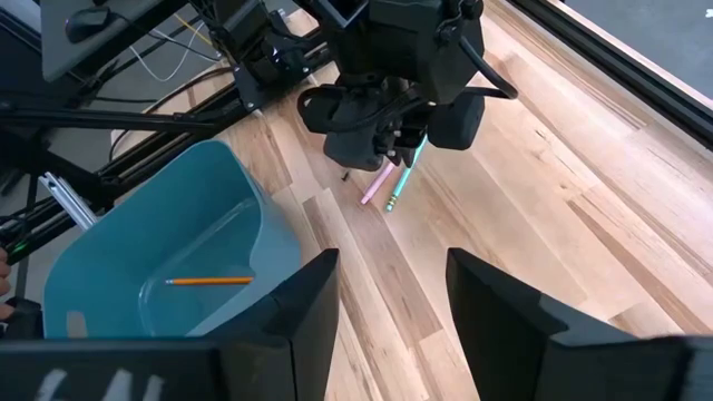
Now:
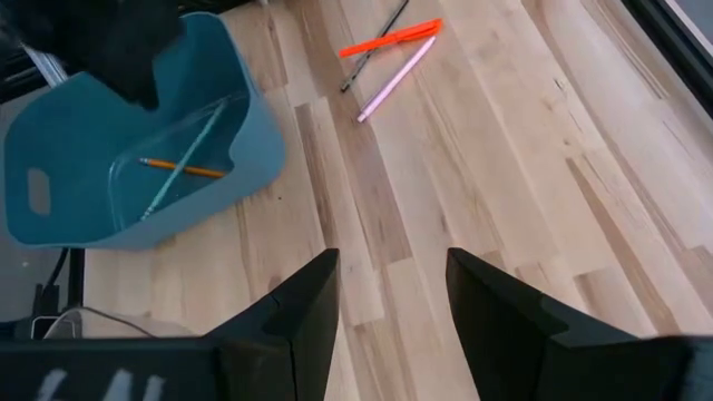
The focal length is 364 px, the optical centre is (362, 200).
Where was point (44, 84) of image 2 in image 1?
[71, 226]
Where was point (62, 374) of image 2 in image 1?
on the gripper
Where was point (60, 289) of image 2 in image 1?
out of view
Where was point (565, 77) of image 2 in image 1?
[544, 127]
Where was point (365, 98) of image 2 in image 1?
[366, 182]
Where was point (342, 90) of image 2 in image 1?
[343, 179]
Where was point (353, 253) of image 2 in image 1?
[383, 335]
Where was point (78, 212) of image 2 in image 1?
hidden
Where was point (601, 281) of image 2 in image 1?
[637, 318]
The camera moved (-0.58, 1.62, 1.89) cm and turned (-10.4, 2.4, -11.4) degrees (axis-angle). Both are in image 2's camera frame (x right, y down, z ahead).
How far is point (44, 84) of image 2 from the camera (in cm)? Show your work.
Same point in image 1: (71, 226)
Lens distortion: small
Corrected for the turn = (71, 226) rotated by (10.4, -2.4, 11.4) degrees = (47, 97)
Shift in y = 97 - 84 = 13 px
Pixels from centre = 97 - 200 = -103 px
Depth = (focal length * move down - pixels from centre * move ahead) / shift = (364 * 1.62 - (-103) * 1.89) / 13 = (589.68 - (-194.67)) / 13 = 784.35 / 13 = 60.3 cm
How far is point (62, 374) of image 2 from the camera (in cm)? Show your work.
Same point in image 1: it moves with the camera, so can't triangulate
Depth ~ 3.5 cm
